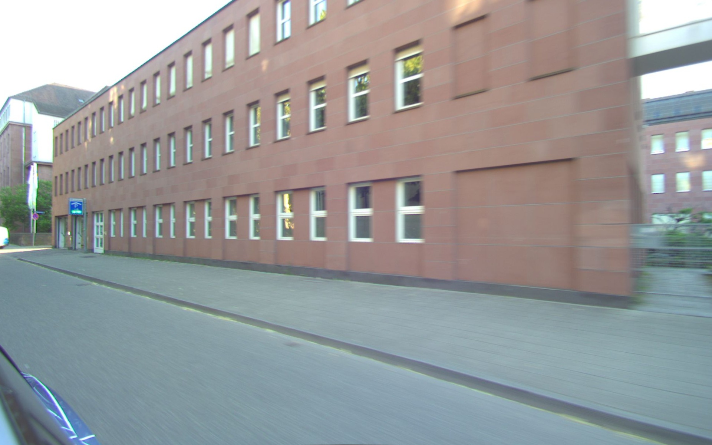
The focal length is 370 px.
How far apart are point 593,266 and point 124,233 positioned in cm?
2090

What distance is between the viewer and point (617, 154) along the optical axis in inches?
236

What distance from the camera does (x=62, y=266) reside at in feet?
51.4

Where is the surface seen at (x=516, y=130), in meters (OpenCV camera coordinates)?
(3.13, -1.67, 6.99)

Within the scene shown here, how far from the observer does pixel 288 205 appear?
1208 cm

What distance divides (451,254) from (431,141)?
7.97 ft

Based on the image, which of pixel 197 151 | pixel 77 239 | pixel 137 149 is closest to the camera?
pixel 197 151

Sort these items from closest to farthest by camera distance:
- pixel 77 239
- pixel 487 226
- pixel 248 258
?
pixel 487 226, pixel 248 258, pixel 77 239

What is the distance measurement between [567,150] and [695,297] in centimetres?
371

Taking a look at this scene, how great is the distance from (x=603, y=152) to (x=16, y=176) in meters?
61.6

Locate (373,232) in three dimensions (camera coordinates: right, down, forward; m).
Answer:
(0.57, 0.27, 9.27)

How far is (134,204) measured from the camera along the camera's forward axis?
18.7 meters

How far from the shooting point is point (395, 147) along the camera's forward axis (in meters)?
8.71

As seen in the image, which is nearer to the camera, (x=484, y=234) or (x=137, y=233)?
(x=484, y=234)

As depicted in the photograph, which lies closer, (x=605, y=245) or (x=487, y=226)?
(x=605, y=245)

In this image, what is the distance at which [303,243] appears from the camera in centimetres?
1082

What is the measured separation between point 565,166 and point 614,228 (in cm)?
128

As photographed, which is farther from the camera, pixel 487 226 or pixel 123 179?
pixel 123 179

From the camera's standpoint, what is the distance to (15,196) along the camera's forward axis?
152 feet

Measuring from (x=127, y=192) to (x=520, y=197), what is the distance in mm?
19484

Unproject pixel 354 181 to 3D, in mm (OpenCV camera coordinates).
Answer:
(110, -979, 9485)

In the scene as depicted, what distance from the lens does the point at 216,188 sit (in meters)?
13.7

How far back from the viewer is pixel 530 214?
6.89 meters
